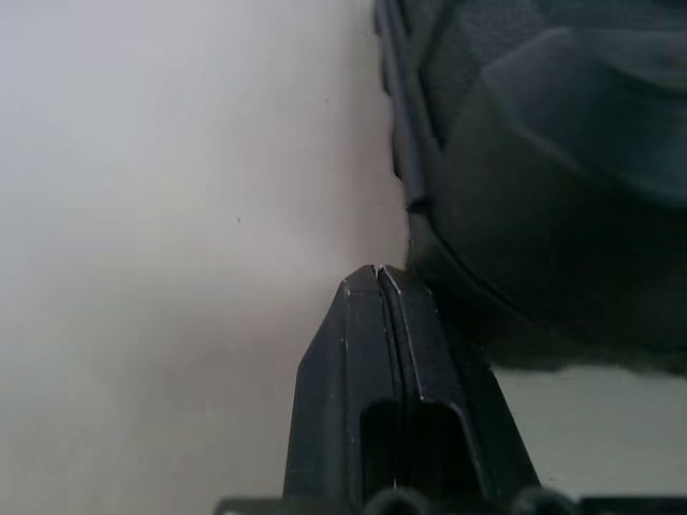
Prompt: Next, the distance between the spot at <279, 245> and the spot at <245, 245>. Give it in cm.
Response: 0.8 cm.

Prompt: Next, the distance between the spot at <377, 314> and the spot at <224, 270>.
(1) 9.3 cm
(2) 4.7 cm
Response: (2)

Prompt: Next, the distance between the spot at <424, 224> and the spot at <309, 162>.
(1) 5.7 cm
(2) 11.8 cm
Response: (1)

Prompt: Camera-to-spot at <309, 162> range?
(1) 17.5 cm
(2) 8.6 cm
(3) 6.0 cm
(4) 12.3 cm
Response: (4)

Prompt: The spot at <279, 245> or the spot at <377, 314>, which one's closer?
(1) the spot at <377, 314>
(2) the spot at <279, 245>
Response: (1)

Prompt: Report the depth value at the spot at <224, 270>.
(1) 19.1 cm
(2) 35.8 cm
(3) 10.2 cm
(4) 67.3 cm
Response: (3)

Prompt: What depth would a depth sensor at the camera report for the spot at <424, 224>?
(1) 7.6 cm
(2) 3.1 cm
(3) 4.9 cm
Response: (1)

